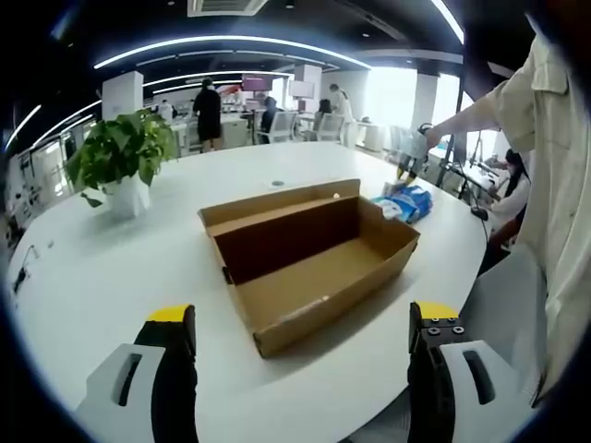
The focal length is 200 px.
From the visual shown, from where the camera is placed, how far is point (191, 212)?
447 mm

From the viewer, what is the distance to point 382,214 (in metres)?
0.35

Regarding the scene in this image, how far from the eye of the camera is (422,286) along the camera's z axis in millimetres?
299

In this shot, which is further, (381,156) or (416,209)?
(381,156)

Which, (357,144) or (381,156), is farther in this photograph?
(357,144)

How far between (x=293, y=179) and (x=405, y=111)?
5.03 m

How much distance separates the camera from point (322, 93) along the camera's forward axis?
562.2 centimetres

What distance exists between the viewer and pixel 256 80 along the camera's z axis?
2610 mm

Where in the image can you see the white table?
[112, 268]

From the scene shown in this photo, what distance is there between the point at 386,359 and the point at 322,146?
46.46 inches

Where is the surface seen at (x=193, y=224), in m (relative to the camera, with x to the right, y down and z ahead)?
(-0.257, 0.012, 0.407)

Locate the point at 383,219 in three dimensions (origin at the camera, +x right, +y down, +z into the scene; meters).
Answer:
(0.151, -0.001, 0.345)

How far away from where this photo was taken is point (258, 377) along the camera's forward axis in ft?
0.56

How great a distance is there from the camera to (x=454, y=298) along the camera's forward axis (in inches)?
10.49

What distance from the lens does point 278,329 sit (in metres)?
0.16

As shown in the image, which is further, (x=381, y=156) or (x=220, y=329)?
(x=381, y=156)

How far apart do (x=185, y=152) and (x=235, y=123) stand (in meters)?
0.94

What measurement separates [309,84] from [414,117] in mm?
2758
